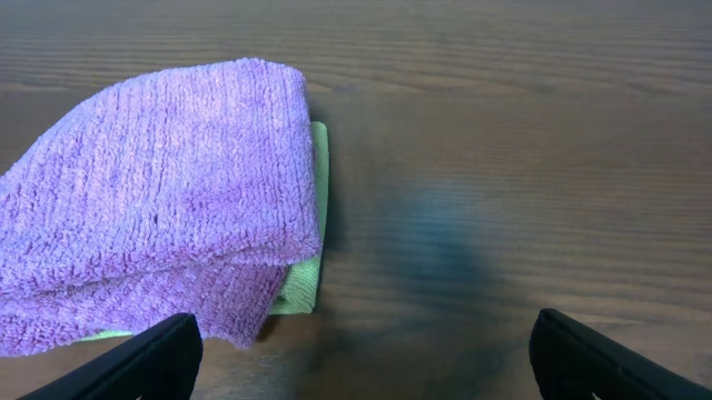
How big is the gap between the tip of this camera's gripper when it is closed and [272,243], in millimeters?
72

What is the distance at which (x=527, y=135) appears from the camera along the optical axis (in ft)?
0.855

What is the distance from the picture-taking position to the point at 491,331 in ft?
0.610

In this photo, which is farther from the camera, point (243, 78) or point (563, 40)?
point (563, 40)

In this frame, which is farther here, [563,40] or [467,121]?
[563,40]

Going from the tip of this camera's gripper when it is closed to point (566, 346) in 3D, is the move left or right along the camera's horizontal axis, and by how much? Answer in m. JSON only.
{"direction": "right", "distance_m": 0.042}

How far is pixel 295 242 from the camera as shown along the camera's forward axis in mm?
156

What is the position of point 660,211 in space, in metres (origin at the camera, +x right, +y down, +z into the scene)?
(0.187, 0.007, 0.222)

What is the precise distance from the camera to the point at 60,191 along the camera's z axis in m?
0.167

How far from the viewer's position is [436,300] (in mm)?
196

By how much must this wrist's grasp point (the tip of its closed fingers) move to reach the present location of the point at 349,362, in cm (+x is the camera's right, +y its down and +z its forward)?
(-0.4, 4.7, 8.4)

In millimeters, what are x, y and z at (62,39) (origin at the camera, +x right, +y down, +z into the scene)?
(-285, -156, 344)

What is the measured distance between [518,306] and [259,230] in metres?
0.140

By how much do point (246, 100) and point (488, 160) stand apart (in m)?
0.162

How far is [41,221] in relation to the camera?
0.516 ft

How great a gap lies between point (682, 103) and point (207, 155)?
0.340m

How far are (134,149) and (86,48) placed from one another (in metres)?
0.238

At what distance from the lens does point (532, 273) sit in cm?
20.2

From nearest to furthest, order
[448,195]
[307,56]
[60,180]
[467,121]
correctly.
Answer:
[60,180] < [448,195] < [467,121] < [307,56]

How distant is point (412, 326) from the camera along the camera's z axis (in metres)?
0.188

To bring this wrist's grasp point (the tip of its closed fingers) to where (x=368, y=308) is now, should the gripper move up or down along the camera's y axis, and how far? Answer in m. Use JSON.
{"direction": "down", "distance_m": 0.024}

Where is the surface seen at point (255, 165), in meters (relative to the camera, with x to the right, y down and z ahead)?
(-0.049, -0.017, 0.172)

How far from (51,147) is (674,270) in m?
0.341

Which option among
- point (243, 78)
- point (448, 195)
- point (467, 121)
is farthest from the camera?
point (467, 121)

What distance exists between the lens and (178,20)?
359 mm

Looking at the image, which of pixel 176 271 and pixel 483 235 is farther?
pixel 483 235

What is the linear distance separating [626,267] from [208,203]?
0.739ft
